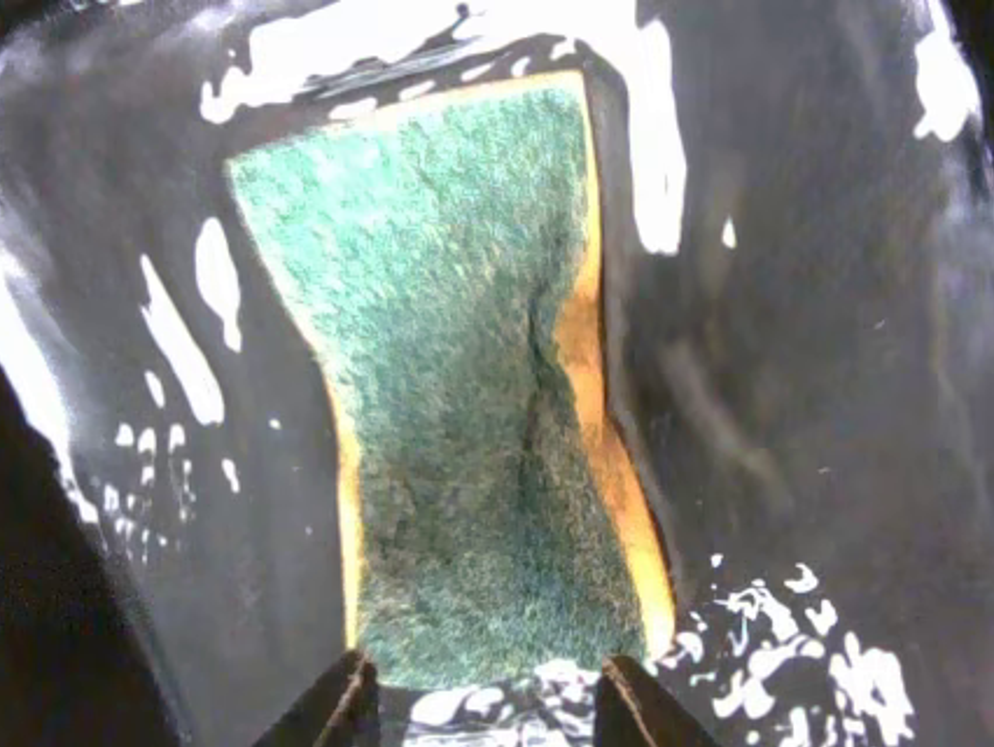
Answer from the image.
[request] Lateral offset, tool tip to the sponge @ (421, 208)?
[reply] 1.1 centimeters to the left
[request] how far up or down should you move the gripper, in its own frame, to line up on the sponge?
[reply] 4.9 centimeters up
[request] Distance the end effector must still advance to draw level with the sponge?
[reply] about 6.3 centimeters
